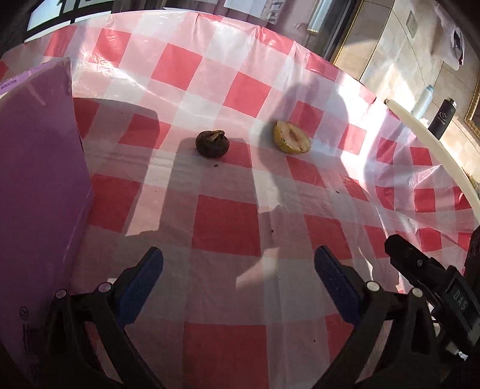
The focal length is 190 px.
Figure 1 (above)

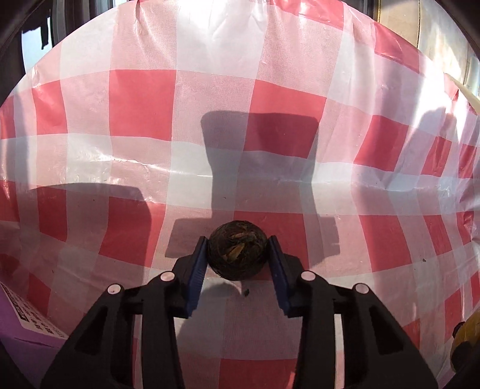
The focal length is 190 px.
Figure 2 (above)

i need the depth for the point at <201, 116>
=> Approx. 11.9 centimetres
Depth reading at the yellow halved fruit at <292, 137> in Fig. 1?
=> Approx. 26.1 centimetres
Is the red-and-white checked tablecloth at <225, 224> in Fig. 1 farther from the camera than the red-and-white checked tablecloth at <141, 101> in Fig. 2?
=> Yes
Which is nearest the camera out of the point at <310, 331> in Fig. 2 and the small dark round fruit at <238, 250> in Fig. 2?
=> The point at <310, 331> in Fig. 2
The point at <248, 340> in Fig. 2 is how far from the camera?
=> Approx. 8.9 centimetres
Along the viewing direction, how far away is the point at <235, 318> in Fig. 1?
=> Approx. 10.6 centimetres
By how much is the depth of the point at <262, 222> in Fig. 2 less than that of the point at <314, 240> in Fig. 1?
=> 3.4 centimetres
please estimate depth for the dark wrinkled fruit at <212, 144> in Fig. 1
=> Approx. 19.8 centimetres
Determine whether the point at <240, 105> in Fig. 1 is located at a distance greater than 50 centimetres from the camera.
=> No
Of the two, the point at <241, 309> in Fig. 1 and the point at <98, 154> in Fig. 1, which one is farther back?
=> The point at <98, 154> in Fig. 1
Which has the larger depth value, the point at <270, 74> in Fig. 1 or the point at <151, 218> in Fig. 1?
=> The point at <270, 74> in Fig. 1
